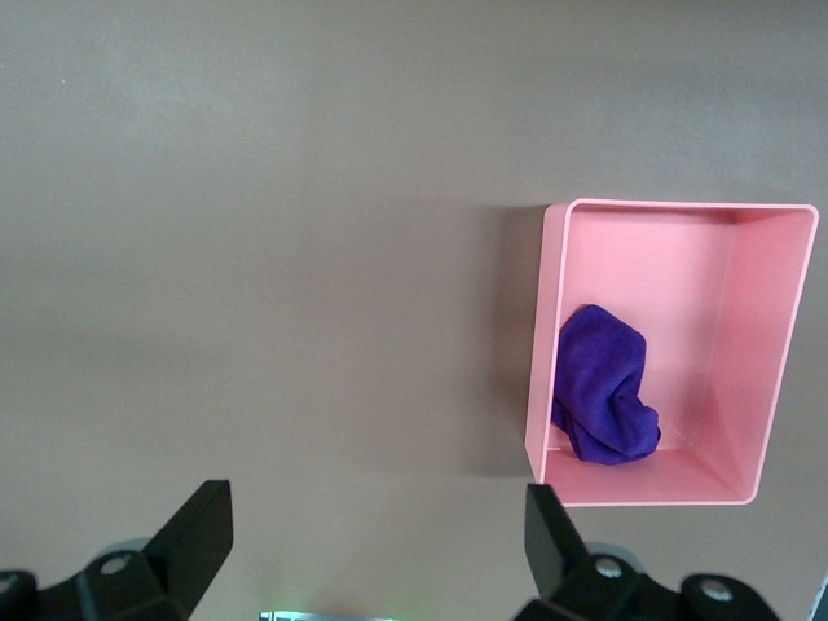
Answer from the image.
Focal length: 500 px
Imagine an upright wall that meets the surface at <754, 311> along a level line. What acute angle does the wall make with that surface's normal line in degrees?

86

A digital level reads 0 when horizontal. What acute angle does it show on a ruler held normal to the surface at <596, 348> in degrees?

63

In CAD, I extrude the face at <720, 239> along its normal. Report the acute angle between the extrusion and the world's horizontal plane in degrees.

90

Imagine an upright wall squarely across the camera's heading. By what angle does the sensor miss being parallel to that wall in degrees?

75

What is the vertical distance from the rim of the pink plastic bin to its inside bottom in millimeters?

95

